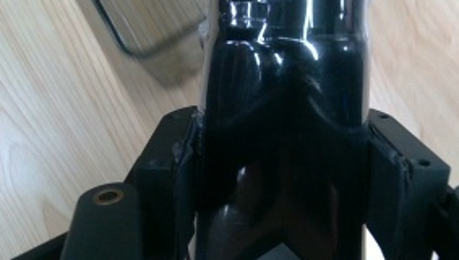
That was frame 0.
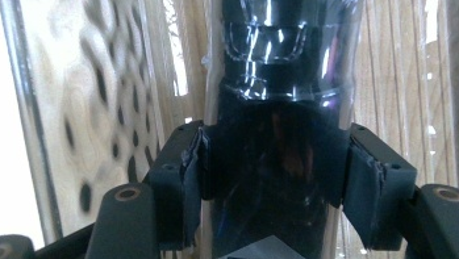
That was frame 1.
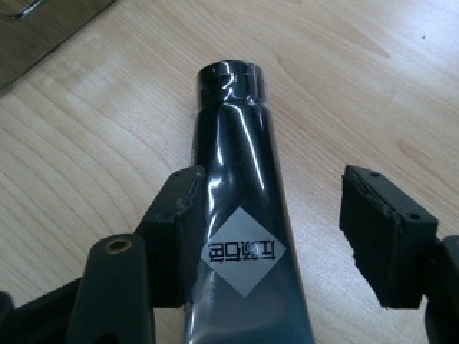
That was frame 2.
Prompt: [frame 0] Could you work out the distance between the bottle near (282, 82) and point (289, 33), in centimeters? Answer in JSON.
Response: {"value_cm": 1.1}

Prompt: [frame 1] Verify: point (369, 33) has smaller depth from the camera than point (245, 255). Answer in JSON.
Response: {"value": false}

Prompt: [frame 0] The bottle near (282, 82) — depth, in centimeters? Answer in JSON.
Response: {"value_cm": 7.8}

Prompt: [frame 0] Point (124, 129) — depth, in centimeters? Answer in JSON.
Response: {"value_cm": 22.9}

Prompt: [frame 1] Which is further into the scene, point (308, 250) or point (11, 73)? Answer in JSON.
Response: {"value": "point (11, 73)"}

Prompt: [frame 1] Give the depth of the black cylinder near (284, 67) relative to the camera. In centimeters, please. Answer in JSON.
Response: {"value_cm": 7.1}

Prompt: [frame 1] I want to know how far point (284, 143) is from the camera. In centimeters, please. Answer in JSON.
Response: {"value_cm": 7.5}

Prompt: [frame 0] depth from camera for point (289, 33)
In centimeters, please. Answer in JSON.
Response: {"value_cm": 7.7}

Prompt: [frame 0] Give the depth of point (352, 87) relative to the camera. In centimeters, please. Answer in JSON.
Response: {"value_cm": 8.1}

